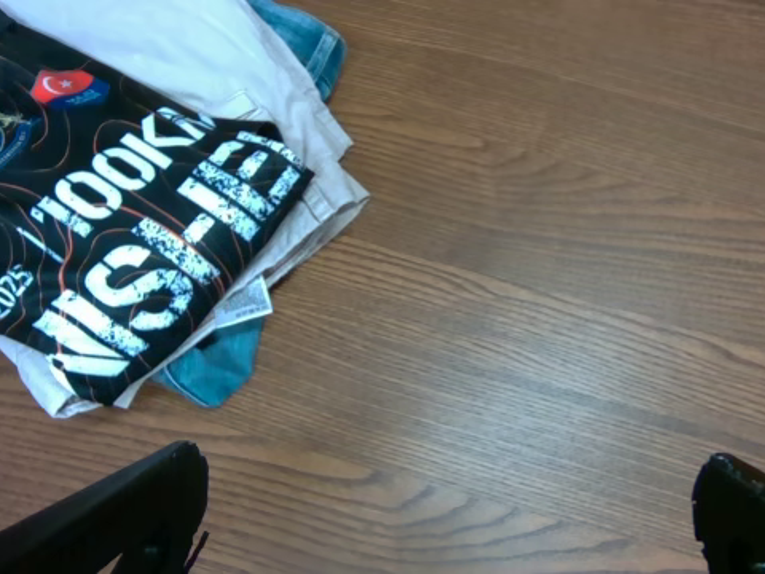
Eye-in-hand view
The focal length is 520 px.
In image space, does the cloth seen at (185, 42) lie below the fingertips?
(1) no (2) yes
(1)
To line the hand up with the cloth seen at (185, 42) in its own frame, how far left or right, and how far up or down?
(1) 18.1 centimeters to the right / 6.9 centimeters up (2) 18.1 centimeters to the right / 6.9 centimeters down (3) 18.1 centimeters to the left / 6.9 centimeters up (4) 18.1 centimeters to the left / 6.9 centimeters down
(3)
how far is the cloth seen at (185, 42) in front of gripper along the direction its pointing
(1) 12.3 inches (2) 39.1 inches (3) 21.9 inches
(1)
